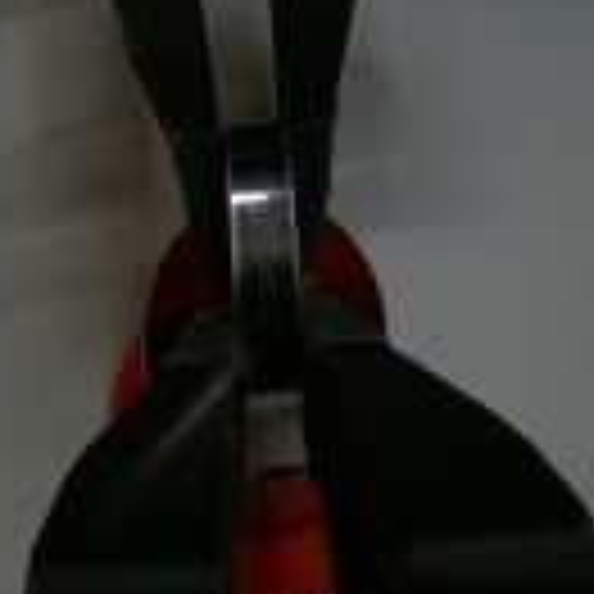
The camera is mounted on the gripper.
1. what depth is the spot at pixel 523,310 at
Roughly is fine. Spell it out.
Nineteen centimetres
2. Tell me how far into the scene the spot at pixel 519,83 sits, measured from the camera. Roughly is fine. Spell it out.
Twenty-two centimetres
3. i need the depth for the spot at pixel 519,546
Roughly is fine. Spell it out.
Seven centimetres
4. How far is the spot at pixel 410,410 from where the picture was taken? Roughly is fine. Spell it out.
Ten centimetres
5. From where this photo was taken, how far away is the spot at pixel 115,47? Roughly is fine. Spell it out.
Twenty-three centimetres
